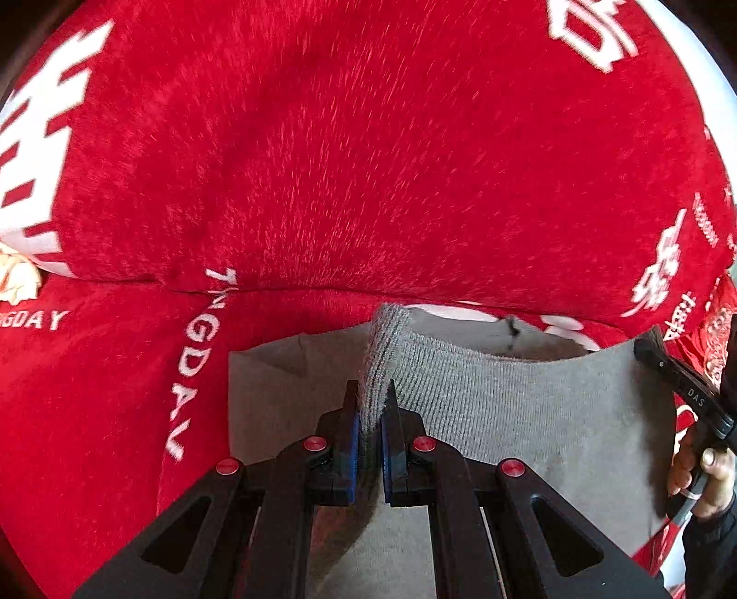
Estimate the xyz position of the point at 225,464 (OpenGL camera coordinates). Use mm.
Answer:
(-41, -43, -65)

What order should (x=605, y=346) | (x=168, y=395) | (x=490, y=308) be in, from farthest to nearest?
(x=605, y=346) → (x=490, y=308) → (x=168, y=395)

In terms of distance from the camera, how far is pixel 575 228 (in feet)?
0.667

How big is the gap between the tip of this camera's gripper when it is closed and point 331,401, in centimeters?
6.6

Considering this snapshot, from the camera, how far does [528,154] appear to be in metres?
0.162

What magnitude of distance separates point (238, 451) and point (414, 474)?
0.130m

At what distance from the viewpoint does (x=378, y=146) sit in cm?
15.8

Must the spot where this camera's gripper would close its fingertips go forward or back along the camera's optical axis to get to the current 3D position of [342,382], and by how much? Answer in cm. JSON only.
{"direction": "forward", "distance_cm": 6.9}

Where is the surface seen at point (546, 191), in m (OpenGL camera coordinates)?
(0.140, 0.098, -0.180)

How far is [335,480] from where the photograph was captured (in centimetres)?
6.8

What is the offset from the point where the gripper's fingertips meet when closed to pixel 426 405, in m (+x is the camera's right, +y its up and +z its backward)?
(0.027, -0.009, 0.001)

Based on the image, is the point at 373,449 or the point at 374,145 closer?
the point at 373,449

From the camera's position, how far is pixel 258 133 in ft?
0.476

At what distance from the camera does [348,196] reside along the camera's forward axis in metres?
0.179

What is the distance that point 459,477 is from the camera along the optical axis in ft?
0.207

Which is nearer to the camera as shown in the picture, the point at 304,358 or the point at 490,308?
the point at 304,358

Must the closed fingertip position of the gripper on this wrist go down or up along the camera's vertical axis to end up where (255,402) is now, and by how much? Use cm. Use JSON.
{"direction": "down", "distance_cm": 2.3}

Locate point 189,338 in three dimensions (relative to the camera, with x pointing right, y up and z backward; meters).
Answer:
(-0.166, -0.022, -0.221)

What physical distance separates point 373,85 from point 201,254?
187 mm

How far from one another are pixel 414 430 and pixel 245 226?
183 mm

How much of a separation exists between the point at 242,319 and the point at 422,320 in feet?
0.554

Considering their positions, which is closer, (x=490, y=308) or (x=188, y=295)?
(x=188, y=295)

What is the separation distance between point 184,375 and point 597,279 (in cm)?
43.6

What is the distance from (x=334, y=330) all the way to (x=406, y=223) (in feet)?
0.343

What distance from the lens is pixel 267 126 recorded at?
0.471 feet

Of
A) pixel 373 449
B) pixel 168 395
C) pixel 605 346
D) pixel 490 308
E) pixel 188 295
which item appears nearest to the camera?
pixel 373 449

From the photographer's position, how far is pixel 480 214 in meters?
0.192
